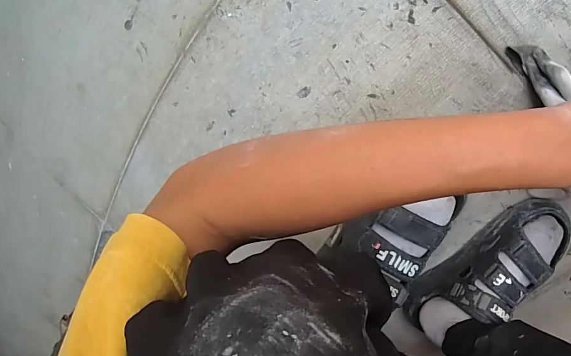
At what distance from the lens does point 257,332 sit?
10.5 centimetres

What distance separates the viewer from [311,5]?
1.267 ft

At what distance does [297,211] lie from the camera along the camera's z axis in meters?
0.215

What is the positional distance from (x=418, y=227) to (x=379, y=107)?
14.3 cm

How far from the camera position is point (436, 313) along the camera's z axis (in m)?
0.451

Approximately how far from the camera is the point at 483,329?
1.235 feet

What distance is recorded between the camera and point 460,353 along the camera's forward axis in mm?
397

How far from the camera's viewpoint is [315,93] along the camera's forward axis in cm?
43.1

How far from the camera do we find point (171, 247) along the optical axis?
0.177 m

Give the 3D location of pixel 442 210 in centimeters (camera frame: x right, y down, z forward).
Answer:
(18.1, 3.6, 42.1)

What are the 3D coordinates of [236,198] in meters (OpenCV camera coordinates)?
(-0.028, 0.011, 0.215)

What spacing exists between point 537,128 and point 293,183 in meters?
0.141

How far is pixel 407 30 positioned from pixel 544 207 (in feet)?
0.866

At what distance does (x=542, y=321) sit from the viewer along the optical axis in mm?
496

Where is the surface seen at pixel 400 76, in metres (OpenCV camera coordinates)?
(0.117, -0.111, 0.394)
